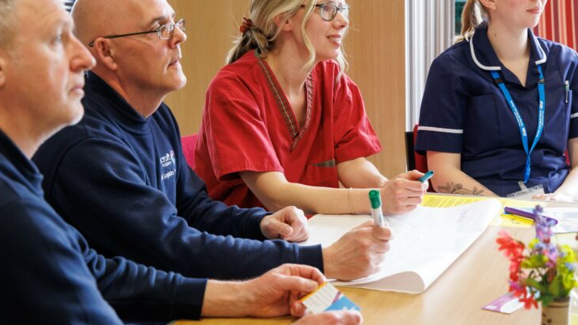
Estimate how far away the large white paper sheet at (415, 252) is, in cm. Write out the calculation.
Edge pixels: (308, 235), (498, 216)
Real span ≈ 38.0 cm
Span in pixels = √((498 - 308)² + (235 - 216)²) = 191 px
Focal length ≈ 880 px
Distance from the camera = focal length · real span / span in pixels = 880 · 38.0 / 191 = 175.1 cm
